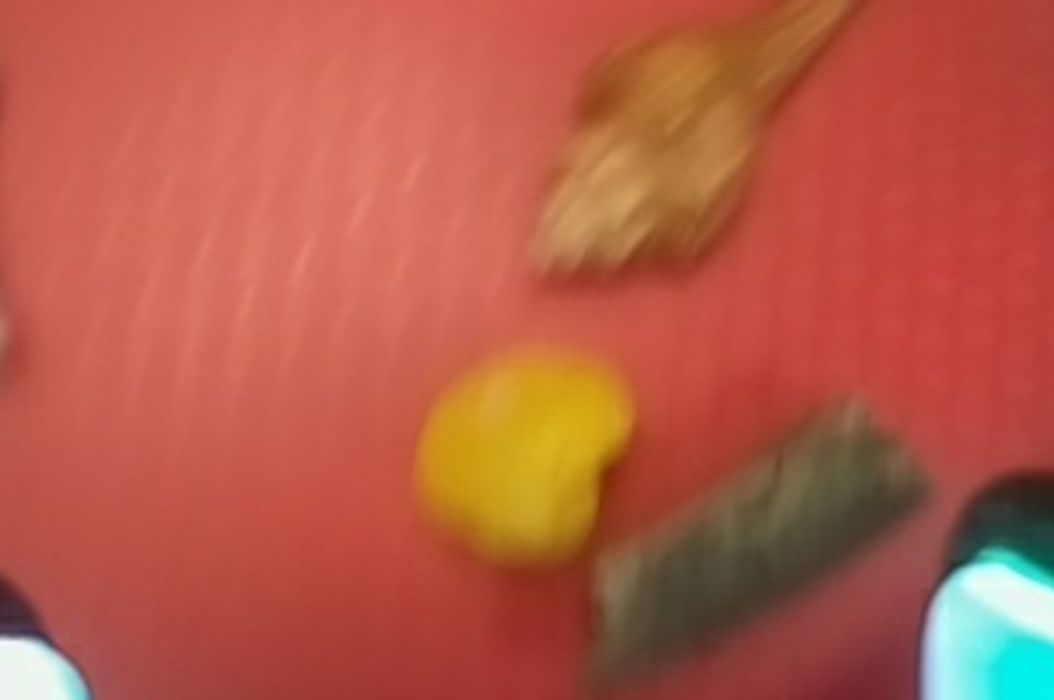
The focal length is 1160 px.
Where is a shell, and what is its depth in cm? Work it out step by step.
Position in the image: (688, 124)
Edges: (613, 57), (759, 147)
Size in the image = √((759 - 613)² + (147 - 57)²) = 172 px
Actual size ≈ 2.7 cm
Distance from the camera = focal length · actual size / size in the image = 1160 · 2.7 / 172 = 18.2 cm
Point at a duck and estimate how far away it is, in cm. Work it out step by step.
Position in the image: (523, 453)
Edges: (482, 556), (560, 346)
Size in the image = √((560 - 482)² + (556 - 346)²) = 224 px
Actual size ≈ 3.4 cm
Distance from the camera = focal length · actual size / size in the image = 1160 · 3.4 / 224 = 17.6 cm
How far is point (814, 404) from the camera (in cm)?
20.1
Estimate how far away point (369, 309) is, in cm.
19.8
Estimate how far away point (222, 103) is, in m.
0.20
